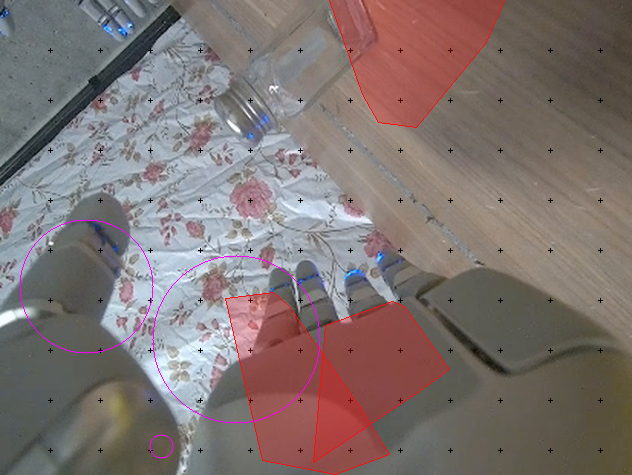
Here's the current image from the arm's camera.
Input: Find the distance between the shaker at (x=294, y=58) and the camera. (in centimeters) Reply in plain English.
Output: 20 centimeters, roughly.
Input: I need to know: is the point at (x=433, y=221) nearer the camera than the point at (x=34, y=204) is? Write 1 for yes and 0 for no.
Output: 1
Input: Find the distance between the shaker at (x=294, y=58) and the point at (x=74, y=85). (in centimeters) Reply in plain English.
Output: Estimated: 96 centimeters.
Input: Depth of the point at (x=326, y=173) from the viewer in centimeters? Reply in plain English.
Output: I'd estimate 65 centimeters.
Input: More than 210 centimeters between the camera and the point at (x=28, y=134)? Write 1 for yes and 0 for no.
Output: 0
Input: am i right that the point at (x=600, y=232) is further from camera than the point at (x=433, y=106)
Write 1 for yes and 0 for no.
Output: 0
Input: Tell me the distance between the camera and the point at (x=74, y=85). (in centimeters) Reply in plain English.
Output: Close to 88 centimeters.
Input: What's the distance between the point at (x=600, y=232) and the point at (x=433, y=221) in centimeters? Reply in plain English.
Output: 18 centimeters or so.
